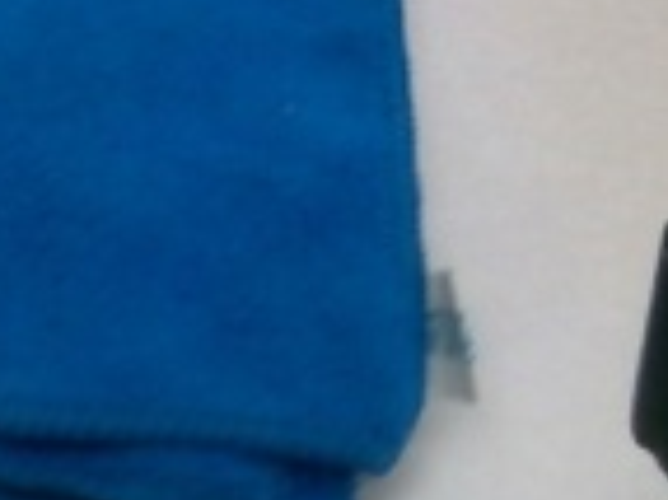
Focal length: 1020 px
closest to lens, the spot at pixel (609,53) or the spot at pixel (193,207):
the spot at pixel (193,207)
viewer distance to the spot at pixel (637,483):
18.7cm
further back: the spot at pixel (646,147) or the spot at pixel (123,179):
the spot at pixel (646,147)
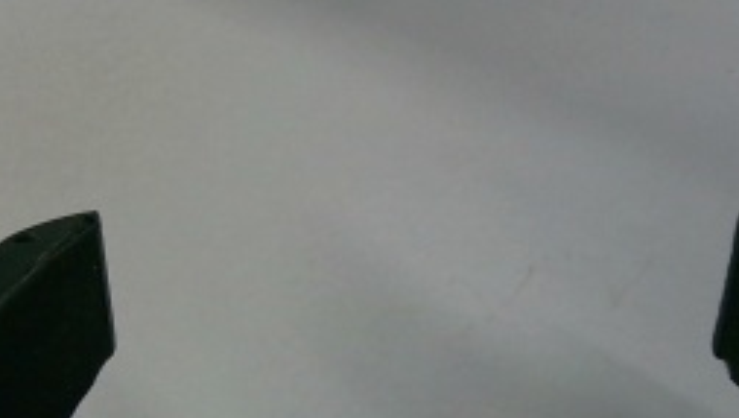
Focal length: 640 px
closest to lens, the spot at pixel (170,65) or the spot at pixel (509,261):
the spot at pixel (509,261)
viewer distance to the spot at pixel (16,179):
20.1cm
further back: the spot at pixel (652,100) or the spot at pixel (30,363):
the spot at pixel (652,100)
